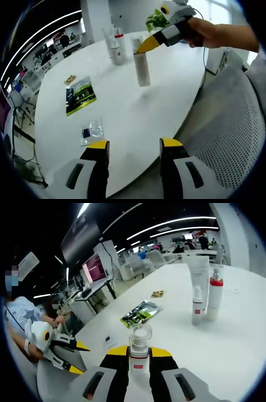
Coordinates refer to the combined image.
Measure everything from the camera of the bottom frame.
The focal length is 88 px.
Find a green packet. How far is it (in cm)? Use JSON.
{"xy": [139, 314], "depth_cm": 35.7}
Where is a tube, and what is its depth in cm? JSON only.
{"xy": [199, 272], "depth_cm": 16.2}
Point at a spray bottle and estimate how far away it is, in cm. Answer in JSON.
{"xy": [139, 347], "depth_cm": 9.8}
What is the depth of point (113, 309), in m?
0.489
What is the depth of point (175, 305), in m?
0.325
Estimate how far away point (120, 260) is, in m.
3.435
